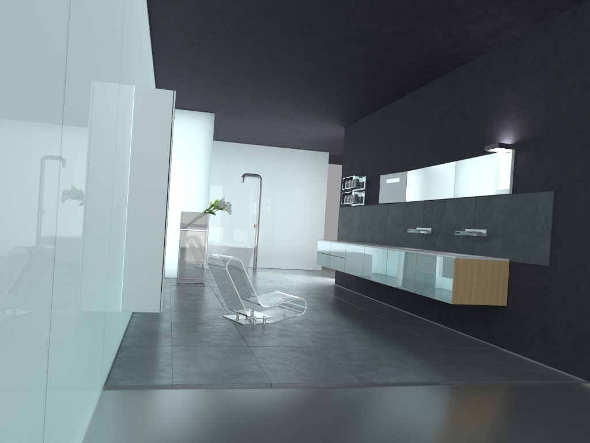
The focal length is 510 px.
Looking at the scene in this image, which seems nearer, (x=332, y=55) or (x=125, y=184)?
(x=125, y=184)

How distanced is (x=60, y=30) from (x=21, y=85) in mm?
520

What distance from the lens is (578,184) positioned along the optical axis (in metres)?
5.15

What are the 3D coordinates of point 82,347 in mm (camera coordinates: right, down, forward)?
(-1131, 610, 2713)

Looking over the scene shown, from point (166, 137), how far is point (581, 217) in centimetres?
420

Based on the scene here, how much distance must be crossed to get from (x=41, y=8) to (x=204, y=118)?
10261mm

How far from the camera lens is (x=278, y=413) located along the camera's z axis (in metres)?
3.58

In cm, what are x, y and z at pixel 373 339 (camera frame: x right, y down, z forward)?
(95, 130, 621)

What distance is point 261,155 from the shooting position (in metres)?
15.7

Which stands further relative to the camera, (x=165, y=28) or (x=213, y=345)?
(x=165, y=28)

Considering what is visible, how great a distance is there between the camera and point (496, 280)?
19.9 feet

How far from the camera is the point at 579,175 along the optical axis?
514 cm

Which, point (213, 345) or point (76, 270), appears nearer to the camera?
point (76, 270)

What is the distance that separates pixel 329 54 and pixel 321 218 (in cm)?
921

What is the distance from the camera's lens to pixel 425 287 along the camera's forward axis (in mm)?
6531

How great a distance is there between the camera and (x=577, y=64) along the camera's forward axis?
17.3 ft

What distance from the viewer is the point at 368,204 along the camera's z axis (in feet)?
34.6

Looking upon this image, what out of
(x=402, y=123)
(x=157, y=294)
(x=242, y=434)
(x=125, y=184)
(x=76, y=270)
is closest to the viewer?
(x=76, y=270)

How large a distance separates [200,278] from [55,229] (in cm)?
904

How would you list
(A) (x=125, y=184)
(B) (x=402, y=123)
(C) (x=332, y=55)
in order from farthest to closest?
1. (B) (x=402, y=123)
2. (C) (x=332, y=55)
3. (A) (x=125, y=184)

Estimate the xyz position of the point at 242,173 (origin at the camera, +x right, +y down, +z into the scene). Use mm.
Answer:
(-1593, -1810, 15604)

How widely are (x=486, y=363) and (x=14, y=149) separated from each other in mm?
5120

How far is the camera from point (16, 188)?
1391 millimetres
